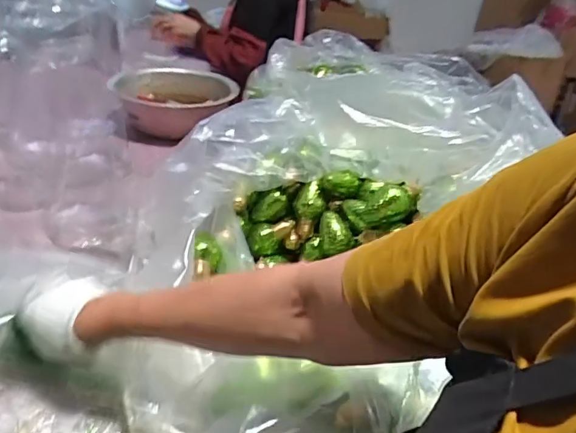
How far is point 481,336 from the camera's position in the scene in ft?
0.704

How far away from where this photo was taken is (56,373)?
50.7cm

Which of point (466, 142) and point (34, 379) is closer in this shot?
point (34, 379)

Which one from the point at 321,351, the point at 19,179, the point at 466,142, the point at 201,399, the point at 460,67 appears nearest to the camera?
the point at 321,351

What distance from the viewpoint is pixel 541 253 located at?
0.194 m

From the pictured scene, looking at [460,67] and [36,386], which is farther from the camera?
[460,67]

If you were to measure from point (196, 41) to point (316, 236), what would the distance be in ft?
3.444

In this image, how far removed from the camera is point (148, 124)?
105.0 centimetres

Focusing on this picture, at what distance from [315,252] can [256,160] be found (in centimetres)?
16.7

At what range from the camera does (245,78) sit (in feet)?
4.602

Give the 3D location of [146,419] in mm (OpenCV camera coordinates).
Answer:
(-129, 184, 420)

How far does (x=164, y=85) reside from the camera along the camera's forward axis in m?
1.185

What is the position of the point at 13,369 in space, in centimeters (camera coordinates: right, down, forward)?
(-29.7, 16.5, 50.0)

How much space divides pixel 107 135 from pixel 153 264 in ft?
1.638

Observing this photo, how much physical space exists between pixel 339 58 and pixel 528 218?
4.087 feet

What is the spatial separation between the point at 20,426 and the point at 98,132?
674 mm

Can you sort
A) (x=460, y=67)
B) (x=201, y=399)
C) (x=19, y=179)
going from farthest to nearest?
(x=460, y=67), (x=19, y=179), (x=201, y=399)

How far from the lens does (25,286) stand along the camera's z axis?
454mm

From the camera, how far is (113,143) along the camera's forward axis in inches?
38.45

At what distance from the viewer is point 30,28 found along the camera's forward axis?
1528 mm

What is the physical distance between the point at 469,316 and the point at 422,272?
5.0 cm

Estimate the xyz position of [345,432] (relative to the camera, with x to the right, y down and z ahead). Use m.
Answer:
(0.049, 0.185, 0.397)

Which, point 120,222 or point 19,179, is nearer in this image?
point 120,222
